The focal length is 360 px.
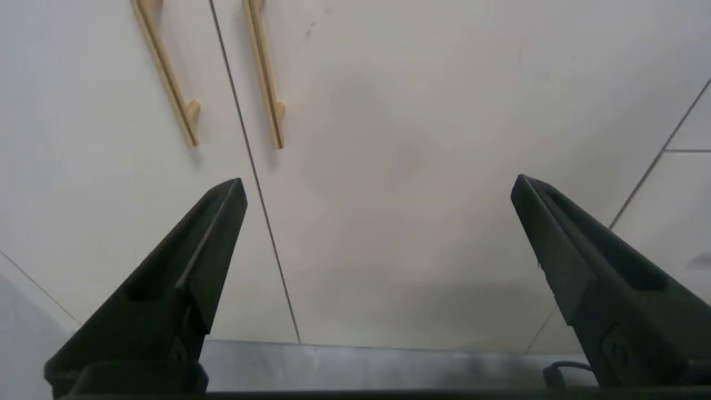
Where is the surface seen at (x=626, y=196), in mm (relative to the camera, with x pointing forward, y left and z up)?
(381, -287, 8)

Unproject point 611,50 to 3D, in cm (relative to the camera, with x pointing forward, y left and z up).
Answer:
(28.0, -20.0, 11.9)

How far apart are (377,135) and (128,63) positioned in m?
0.23

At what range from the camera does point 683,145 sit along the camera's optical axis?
33.5 cm

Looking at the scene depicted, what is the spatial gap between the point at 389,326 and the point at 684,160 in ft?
1.46

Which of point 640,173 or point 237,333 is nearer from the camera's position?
point 640,173

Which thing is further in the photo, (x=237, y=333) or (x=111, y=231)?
(x=237, y=333)

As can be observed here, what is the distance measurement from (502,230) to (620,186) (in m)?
0.12

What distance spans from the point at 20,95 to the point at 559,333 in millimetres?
766

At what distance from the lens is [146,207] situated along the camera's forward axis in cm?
43.7

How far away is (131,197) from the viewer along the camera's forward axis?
1.402ft

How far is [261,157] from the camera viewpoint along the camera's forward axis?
0.38m

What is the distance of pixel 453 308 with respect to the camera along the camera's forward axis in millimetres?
558

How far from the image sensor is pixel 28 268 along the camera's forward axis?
54.1 cm

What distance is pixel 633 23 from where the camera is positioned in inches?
10.46

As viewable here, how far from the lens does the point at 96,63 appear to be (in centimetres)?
31.3

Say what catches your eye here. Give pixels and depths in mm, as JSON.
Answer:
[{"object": "cabinet doors", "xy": [388, 132], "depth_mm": 346}]

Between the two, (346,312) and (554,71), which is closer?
(554,71)
